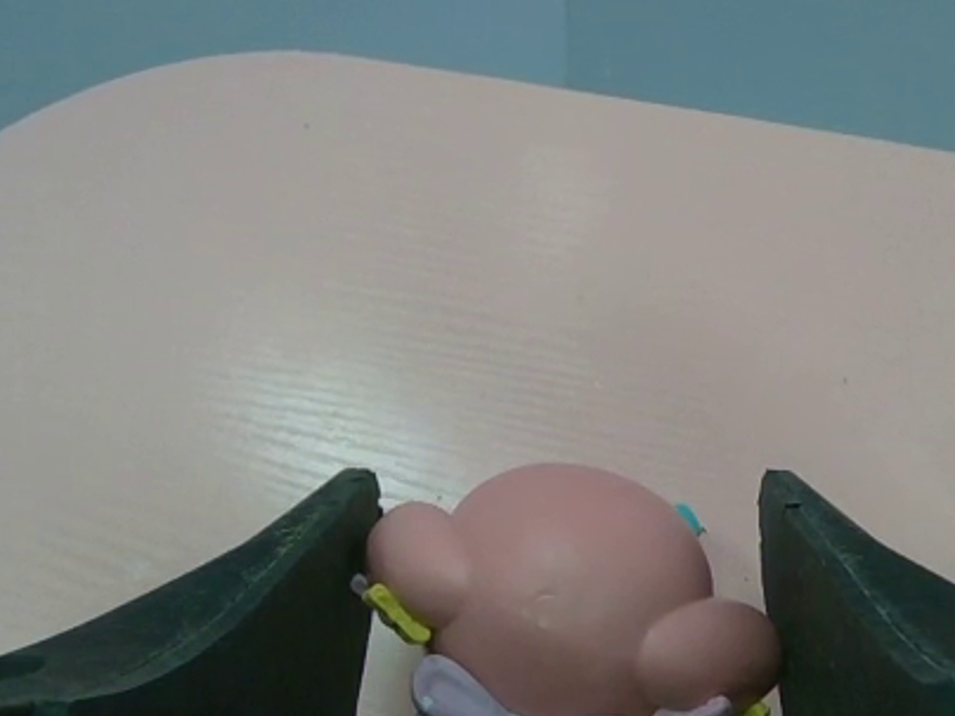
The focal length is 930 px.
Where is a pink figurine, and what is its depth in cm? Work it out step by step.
Position in the image: (556, 591)
Edges: (415, 705), (698, 538)
Size in pixels = √((698 − 415)² + (705 − 538)²) = 329 px
True size ≈ 4.4 cm
Distance = focal length × true size ÷ size in pixels = 930 × 4.4 ÷ 329 = 12.4 cm
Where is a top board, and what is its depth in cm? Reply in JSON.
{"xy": [556, 225], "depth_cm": 22.4}
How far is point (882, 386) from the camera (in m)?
0.20
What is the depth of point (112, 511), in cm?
18.0
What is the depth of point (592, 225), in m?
0.22
